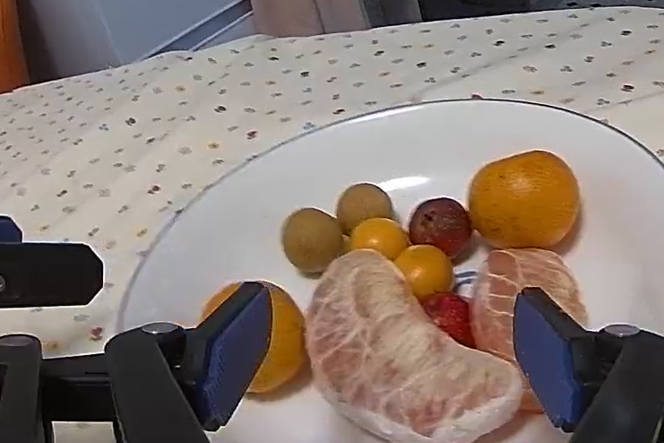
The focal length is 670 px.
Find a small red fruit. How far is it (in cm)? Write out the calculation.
Location: (437, 224)
Edge pixels: (412, 212), (472, 237)
Size in pixels = sqrt((472 - 412)^2 + (237 - 212)^2) = 65 px
True size: about 2.5 cm
Distance from the camera = focal length * true size / size in pixels = 670 * 2.5 / 65 = 25.8 cm
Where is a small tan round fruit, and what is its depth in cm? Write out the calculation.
Location: (313, 240)
Edge pixels: (288, 258), (334, 218)
Size in pixels = sqrt((334 - 288)^2 + (258 - 218)^2) = 61 px
True size: about 2.5 cm
Distance from the camera = focal length * true size / size in pixels = 670 * 2.5 / 61 = 27.5 cm
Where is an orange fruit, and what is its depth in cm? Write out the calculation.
Location: (527, 195)
Edge pixels: (468, 199), (579, 199)
Size in pixels = 579 - 468 = 111 px
True size: about 4.1 cm
Distance from the camera = focal length * true size / size in pixels = 670 * 4.1 / 111 = 24.7 cm
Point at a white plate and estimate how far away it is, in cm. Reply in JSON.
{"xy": [631, 252], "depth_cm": 22.0}
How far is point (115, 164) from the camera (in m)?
0.425
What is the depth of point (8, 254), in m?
0.166
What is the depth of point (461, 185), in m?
0.291
